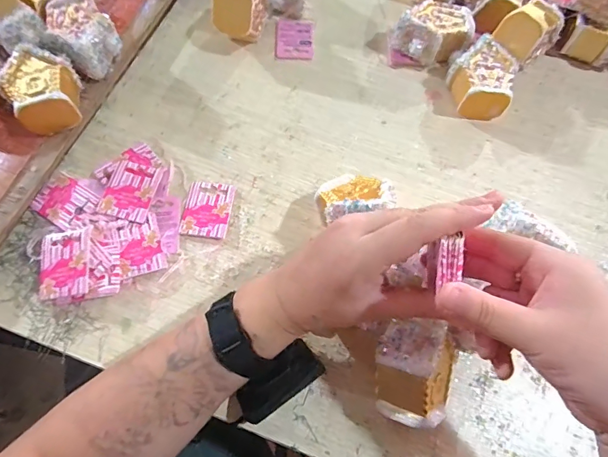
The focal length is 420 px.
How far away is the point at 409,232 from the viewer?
243mm

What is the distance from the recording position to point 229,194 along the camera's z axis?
1.392 feet

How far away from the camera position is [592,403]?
0.210m

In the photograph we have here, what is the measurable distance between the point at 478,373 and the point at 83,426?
12.24 inches

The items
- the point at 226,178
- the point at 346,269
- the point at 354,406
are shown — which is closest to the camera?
the point at 346,269

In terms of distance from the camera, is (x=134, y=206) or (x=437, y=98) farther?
(x=437, y=98)

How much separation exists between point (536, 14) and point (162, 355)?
1.680 ft

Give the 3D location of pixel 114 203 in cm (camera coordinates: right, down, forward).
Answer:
(-18.3, -2.4, 40.1)

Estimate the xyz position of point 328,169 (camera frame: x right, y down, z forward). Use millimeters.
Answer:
(26, -64, 444)

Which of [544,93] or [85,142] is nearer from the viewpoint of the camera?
[85,142]

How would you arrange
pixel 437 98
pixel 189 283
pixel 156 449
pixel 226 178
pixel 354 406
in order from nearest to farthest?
pixel 156 449
pixel 354 406
pixel 189 283
pixel 226 178
pixel 437 98

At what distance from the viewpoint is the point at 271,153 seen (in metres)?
0.449

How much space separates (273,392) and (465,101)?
352 mm

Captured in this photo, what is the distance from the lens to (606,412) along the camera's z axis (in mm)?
208

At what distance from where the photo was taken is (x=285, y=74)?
0.490 meters

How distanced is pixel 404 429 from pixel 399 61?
401 millimetres

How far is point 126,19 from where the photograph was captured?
0.493m

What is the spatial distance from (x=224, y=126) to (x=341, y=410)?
30.8 centimetres

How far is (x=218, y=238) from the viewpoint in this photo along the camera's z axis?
0.404 metres

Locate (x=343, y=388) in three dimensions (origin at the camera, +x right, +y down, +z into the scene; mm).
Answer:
(33, 135, 356)

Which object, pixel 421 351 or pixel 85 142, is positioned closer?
pixel 421 351

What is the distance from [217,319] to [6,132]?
32.1cm

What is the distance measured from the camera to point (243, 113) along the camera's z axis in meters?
0.464
